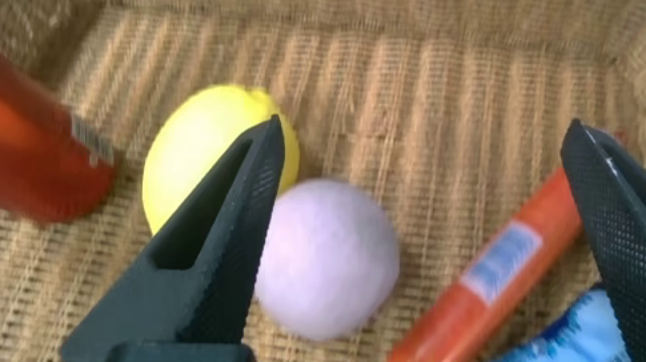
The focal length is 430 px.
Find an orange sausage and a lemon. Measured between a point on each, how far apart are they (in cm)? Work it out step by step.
Orange sausage: pixel (501, 265), depth ~ 19.6 cm
Lemon: pixel (201, 140), depth ~ 18.7 cm
Offset across the image ~ 14.4 cm
Depth offset = 19.6 - 18.7 = 0.9 cm
Total distance = sqrt(offset across the image**2 + depth offset**2) = sqrt(14.4**2 + 0.9**2) = 14.4 cm
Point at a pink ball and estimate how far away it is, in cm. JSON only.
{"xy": [326, 260], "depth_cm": 17.0}
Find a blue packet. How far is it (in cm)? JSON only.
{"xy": [568, 345], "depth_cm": 16.8}
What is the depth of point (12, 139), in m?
0.18
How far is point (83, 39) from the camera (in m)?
0.28
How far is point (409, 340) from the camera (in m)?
0.19
